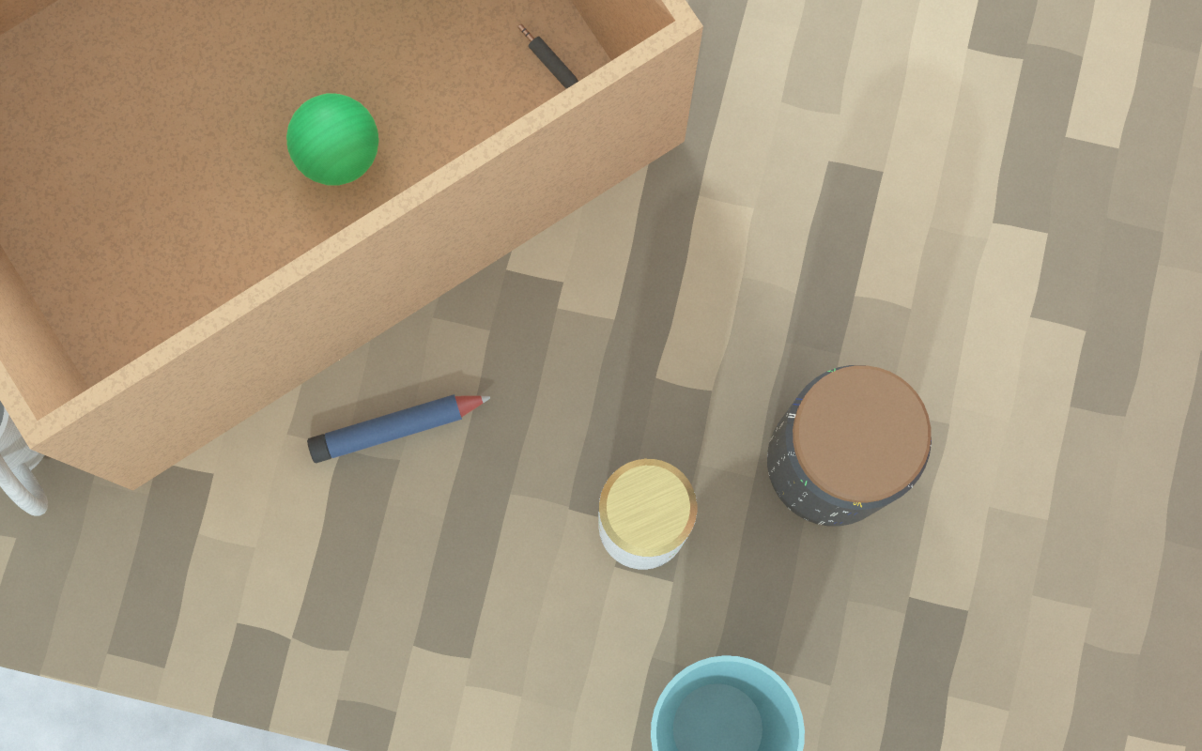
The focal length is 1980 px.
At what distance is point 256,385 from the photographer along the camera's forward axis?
1141mm

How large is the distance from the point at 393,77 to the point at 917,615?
0.462 m

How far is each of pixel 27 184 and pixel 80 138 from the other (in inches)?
1.69

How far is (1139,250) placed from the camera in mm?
1220

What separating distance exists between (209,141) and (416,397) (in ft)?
0.677

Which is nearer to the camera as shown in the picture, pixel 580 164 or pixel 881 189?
pixel 580 164

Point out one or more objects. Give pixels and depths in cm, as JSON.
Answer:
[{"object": "plug", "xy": [549, 59], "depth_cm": 122.5}, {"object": "marker", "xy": [392, 426], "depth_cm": 118.7}]

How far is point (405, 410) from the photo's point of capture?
119.1 centimetres

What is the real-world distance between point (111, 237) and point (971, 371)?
0.535m

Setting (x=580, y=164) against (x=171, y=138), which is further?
(x=171, y=138)

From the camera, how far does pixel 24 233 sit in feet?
3.994

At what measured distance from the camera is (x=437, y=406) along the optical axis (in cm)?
118.9

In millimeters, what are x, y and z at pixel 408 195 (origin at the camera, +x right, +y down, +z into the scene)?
(-97, -91, 999)

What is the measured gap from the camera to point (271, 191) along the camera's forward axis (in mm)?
1222

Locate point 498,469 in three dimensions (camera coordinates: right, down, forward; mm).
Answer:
(-62, 57, 1199)

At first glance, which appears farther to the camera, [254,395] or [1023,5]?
[1023,5]

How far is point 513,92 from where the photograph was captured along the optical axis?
123.2cm

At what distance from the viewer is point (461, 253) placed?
1148 millimetres
